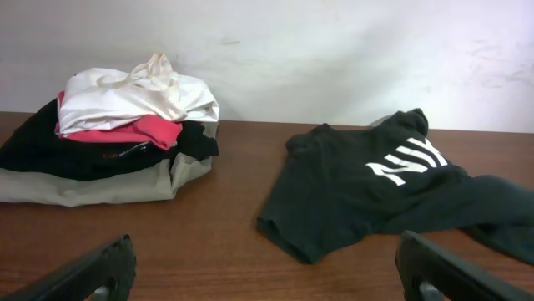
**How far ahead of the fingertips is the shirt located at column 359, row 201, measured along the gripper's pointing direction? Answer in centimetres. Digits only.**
25.0

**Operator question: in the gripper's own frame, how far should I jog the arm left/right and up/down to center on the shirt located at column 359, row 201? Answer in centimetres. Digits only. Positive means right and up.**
13.2, -16.5

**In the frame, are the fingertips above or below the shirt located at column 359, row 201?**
below

